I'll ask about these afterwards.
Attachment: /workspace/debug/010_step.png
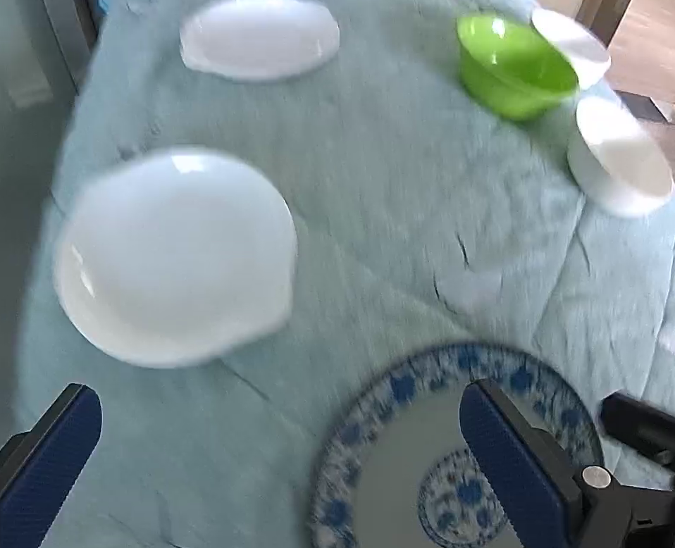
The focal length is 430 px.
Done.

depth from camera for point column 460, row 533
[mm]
~210 mm
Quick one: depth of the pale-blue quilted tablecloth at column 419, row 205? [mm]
~298 mm
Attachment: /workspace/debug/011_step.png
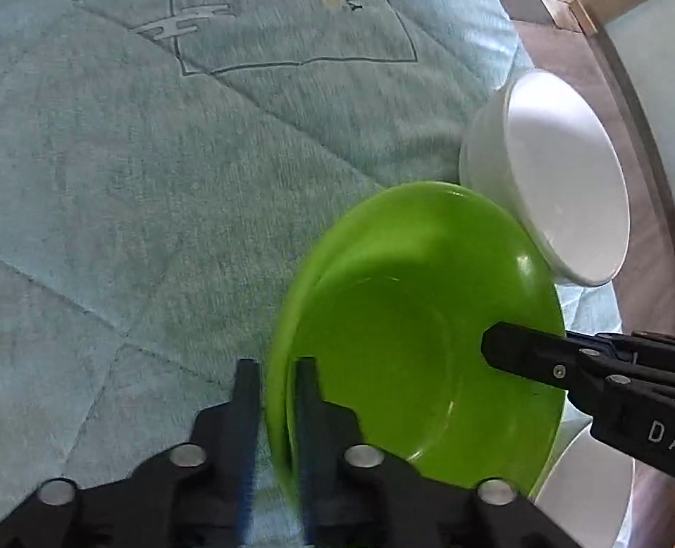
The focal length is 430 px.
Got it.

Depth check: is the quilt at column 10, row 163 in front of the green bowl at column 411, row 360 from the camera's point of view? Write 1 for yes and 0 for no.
1
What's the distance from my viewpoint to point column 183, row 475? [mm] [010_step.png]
~204 mm
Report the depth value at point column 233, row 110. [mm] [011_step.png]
~142 mm
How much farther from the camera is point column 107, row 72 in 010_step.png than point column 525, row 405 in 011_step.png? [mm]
159 mm
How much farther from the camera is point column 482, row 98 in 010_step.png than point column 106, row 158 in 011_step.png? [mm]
228 mm
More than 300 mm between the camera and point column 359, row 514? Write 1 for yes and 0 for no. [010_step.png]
0
